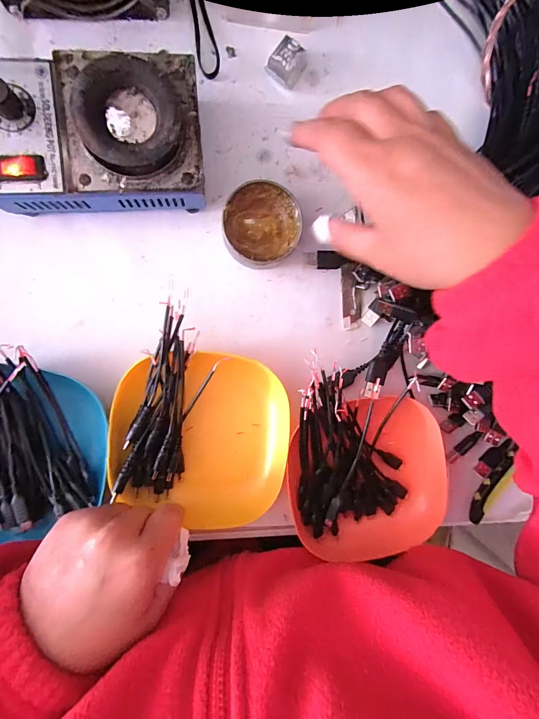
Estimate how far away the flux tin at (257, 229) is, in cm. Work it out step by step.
Edges: (262, 180), (262, 268)
Real size ≈ 7.3 cm
Apparent size = 268 - 180 = 88 px
Focal length ≈ 350 px
Distance from the camera = focal length · real size / apparent size = 350 · 7.3 / 88 = 29.0 cm
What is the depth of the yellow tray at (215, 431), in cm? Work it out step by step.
Edges: (108, 439), (290, 439)
Real size ≈ 15.2 cm
Apparent size = 290 - 108 = 182 px
Distance from the camera = focal length · real size / apparent size = 350 · 15.2 / 182 = 29.2 cm
